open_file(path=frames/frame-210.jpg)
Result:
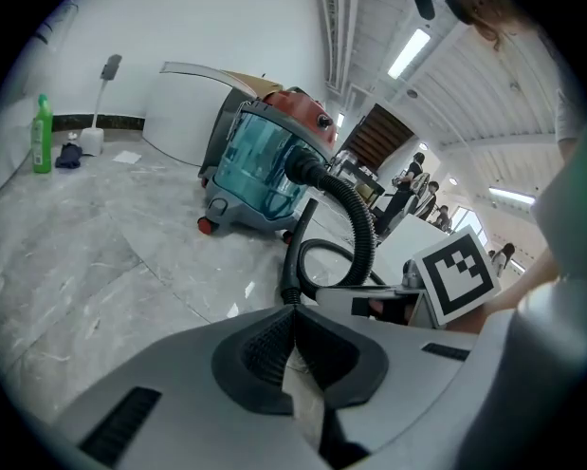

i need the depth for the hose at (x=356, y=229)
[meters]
0.232 m
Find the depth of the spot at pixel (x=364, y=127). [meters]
3.294 m
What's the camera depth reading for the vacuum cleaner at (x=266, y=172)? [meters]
0.336 m
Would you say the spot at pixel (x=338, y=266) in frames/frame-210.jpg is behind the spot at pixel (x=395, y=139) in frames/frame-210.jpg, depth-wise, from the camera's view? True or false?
False
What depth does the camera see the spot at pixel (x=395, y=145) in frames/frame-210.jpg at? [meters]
3.136 m
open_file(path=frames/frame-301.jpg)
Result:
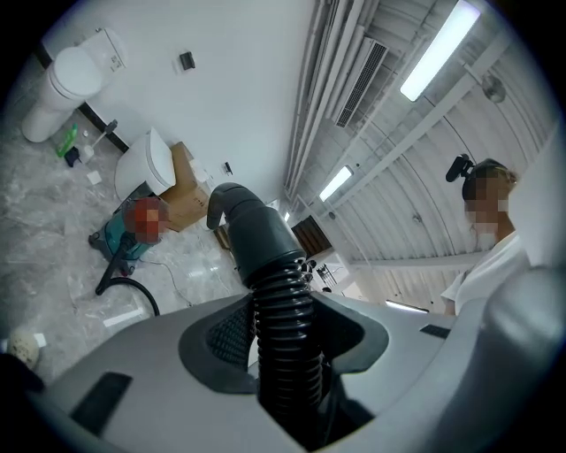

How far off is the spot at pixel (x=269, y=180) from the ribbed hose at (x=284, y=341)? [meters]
3.809 m
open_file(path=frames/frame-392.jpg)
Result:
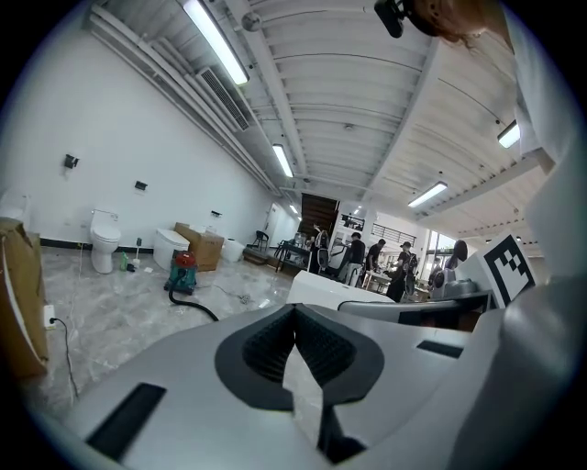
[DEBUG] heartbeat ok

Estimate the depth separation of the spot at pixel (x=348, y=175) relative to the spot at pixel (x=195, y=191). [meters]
0.644 m
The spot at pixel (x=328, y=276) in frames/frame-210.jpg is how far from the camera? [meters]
0.515 m
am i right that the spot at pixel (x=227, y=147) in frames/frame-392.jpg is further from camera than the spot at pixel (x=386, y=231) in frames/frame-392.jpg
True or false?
False
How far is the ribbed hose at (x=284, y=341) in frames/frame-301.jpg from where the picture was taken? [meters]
0.071 m
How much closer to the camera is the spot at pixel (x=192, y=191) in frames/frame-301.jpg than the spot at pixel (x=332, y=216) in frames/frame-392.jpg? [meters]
3.864 m
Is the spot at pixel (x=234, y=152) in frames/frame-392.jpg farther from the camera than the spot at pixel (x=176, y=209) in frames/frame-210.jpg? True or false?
True
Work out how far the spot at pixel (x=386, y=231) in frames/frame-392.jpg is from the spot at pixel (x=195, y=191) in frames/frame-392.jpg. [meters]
5.208 m
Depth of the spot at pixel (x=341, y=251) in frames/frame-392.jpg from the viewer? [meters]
4.286 m
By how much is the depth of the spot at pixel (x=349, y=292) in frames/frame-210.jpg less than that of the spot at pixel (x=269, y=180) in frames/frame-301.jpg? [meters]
3.456 m
